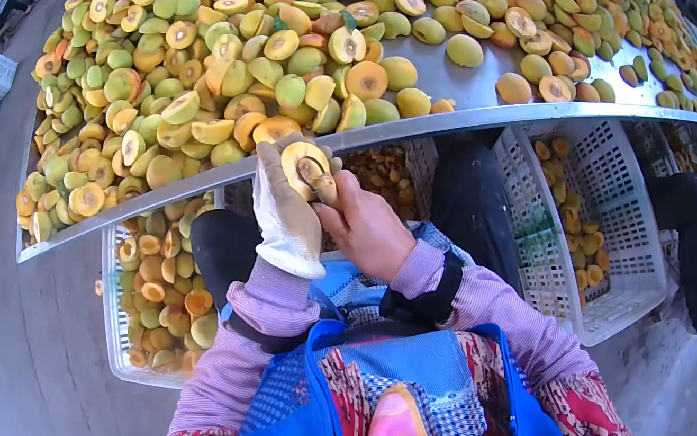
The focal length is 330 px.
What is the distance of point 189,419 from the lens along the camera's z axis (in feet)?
0.740

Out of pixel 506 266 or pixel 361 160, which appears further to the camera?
pixel 361 160

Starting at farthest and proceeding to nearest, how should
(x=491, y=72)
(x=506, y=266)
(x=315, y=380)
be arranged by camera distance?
(x=491, y=72) → (x=506, y=266) → (x=315, y=380)

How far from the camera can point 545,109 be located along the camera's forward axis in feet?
1.360

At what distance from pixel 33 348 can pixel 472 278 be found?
5.886 ft

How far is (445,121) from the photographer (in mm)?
429

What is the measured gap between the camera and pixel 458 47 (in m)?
0.471

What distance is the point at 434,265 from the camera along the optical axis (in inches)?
11.07

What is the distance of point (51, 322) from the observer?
921 millimetres

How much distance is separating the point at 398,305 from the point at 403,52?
0.427 m

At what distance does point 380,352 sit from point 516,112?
0.398 m

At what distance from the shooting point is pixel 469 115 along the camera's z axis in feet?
1.396

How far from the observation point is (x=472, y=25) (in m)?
0.470

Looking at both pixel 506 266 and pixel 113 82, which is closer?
pixel 506 266

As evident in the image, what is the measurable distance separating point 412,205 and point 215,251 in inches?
21.25

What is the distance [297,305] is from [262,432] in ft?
0.440

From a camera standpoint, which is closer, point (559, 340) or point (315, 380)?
point (315, 380)

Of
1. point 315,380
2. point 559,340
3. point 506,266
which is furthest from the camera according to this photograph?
point 506,266

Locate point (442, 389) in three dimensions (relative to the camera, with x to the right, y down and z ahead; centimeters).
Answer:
(6.7, 10.8, 18.7)

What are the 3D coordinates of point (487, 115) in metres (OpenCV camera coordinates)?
(0.203, -0.150, 0.423)

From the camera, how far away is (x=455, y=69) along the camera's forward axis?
0.499 m

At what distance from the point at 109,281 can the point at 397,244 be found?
2.371 ft

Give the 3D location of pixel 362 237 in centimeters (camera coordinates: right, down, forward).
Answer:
(1.2, 1.7, 29.2)
